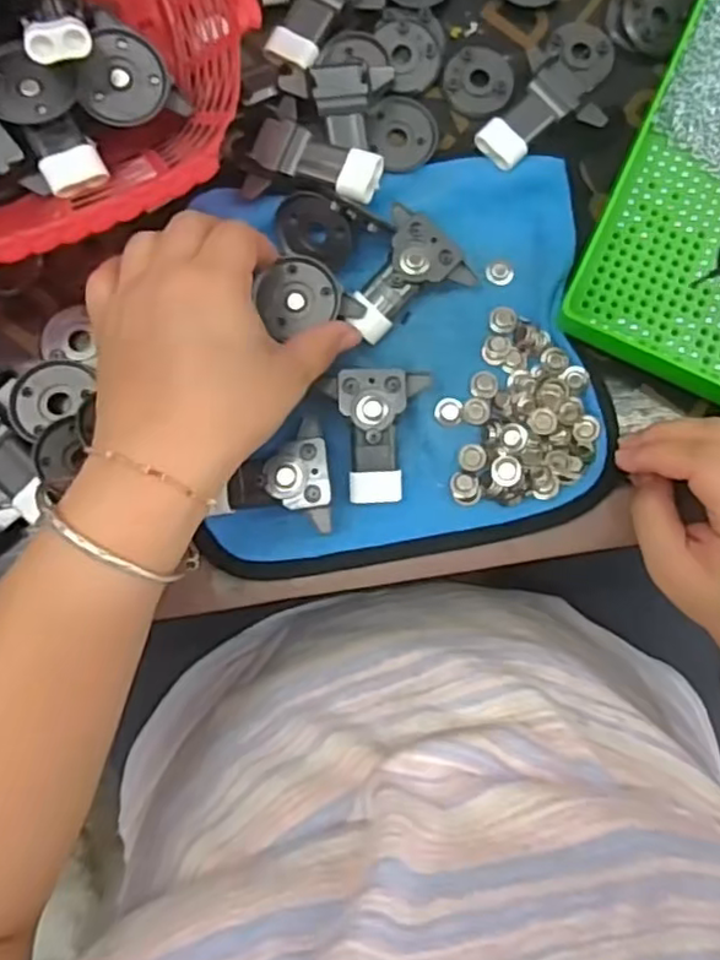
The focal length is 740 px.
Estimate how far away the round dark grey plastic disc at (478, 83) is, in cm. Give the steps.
Edges: (478, 46), (478, 120)
Actual span ≈ 4.1 cm
Apparent span = 120 − 46 = 74 px
Distance from the camera = focal length × actual span / apparent span = 740 × 4.1 / 74 = 41.0 cm
